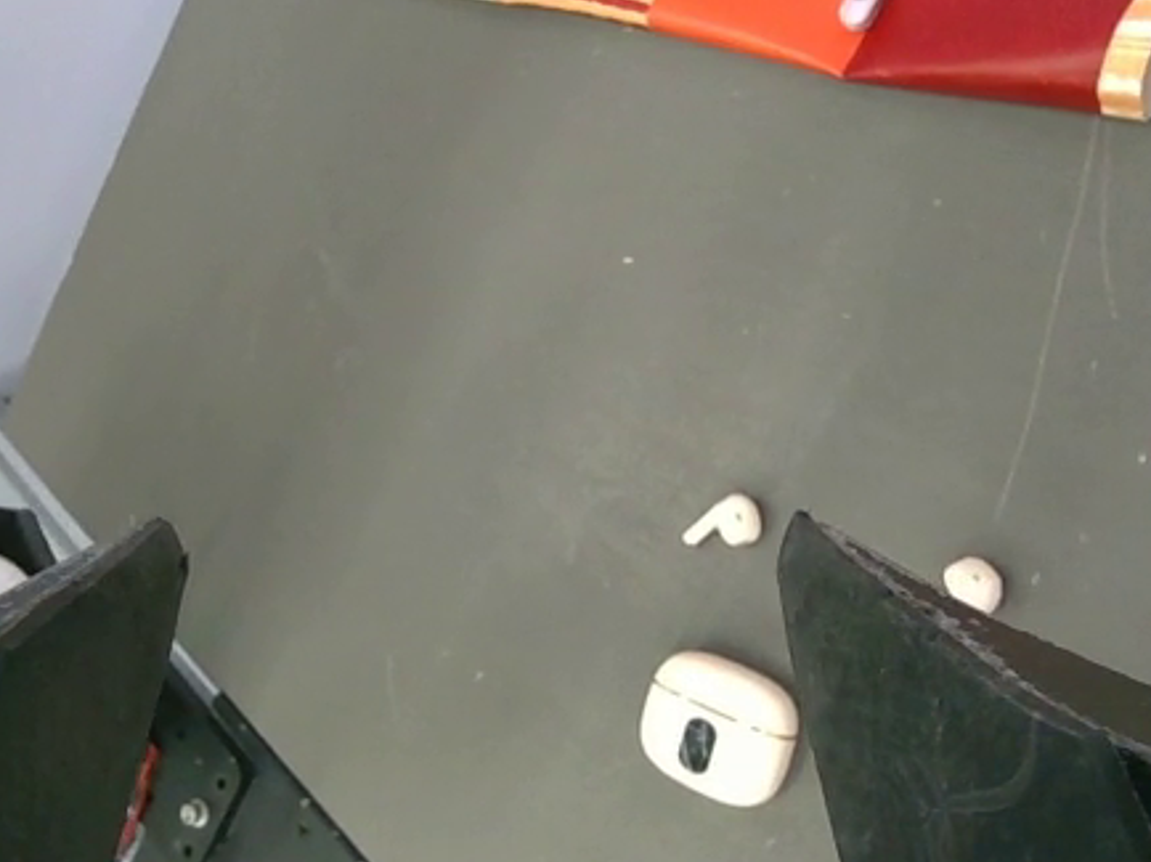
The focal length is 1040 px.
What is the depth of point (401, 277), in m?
0.51
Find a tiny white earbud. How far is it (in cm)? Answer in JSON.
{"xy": [979, 582], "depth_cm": 32.2}
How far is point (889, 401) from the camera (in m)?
0.36
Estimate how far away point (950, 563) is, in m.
0.34
